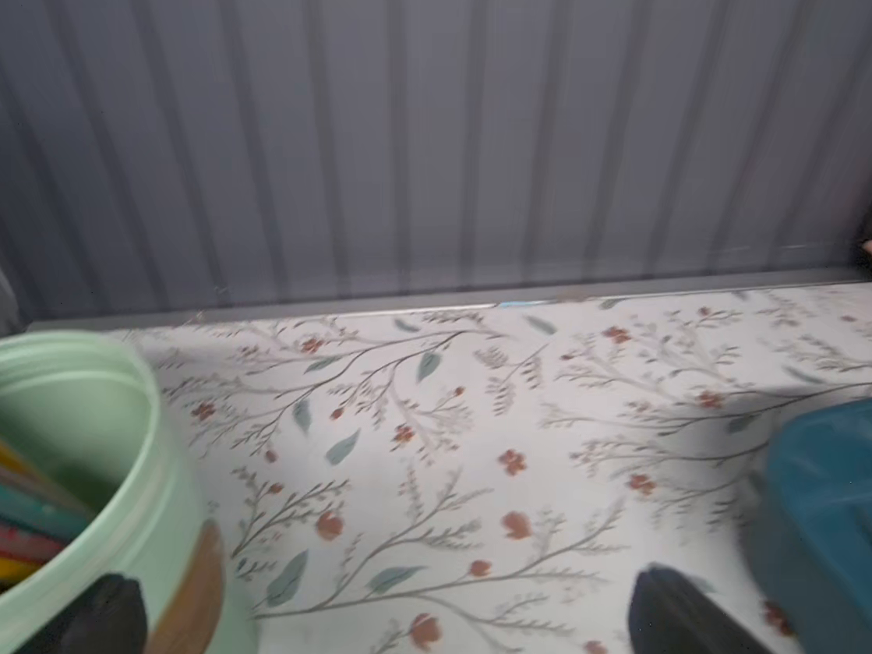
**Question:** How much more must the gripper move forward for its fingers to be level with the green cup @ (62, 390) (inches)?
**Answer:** 4.3 inches.

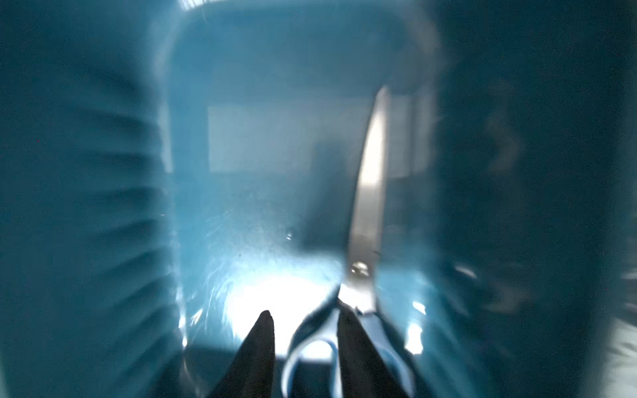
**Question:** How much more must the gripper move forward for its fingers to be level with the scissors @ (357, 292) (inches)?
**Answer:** 0.8 inches.

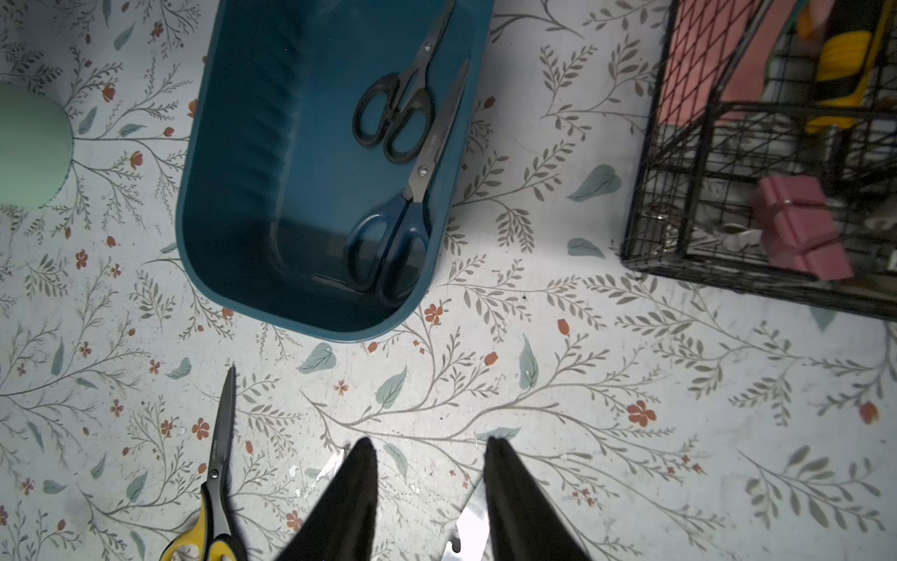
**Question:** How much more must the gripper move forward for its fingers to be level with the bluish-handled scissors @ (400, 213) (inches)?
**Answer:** 6.0 inches.

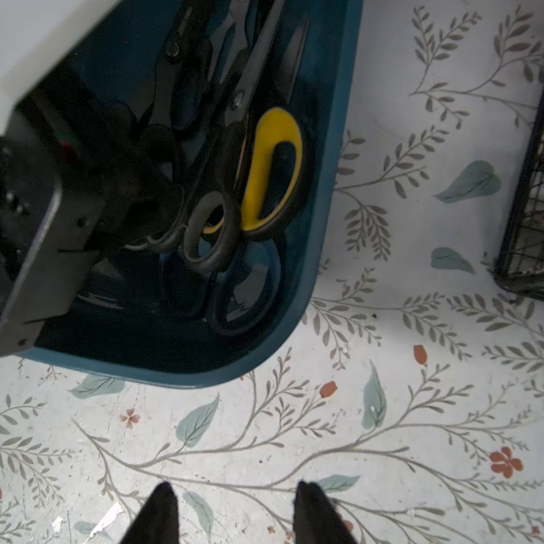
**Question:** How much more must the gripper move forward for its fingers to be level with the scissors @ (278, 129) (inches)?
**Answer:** 4.2 inches.

